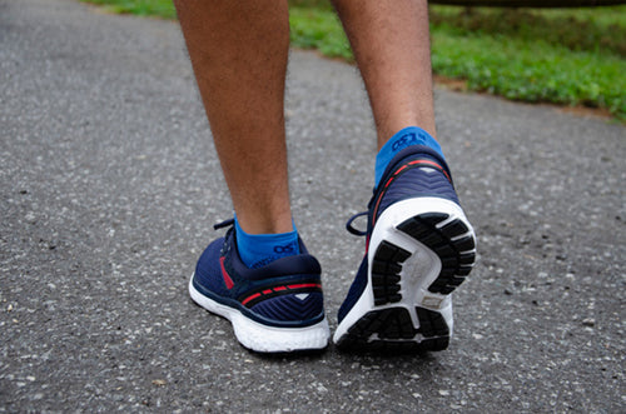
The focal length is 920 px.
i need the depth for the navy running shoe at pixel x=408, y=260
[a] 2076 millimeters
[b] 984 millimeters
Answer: [b] 984 millimeters
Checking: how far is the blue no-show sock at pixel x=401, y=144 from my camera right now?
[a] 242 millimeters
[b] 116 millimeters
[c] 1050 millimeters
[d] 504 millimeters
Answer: [c] 1050 millimeters
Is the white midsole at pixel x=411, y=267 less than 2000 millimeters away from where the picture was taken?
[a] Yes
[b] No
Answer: [a] Yes
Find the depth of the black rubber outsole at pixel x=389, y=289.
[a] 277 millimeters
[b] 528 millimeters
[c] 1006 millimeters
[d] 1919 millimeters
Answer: [c] 1006 millimeters
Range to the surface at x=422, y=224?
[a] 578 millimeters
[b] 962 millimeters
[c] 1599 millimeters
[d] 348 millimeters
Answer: [b] 962 millimeters
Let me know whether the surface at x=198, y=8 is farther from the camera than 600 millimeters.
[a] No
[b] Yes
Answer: [b] Yes
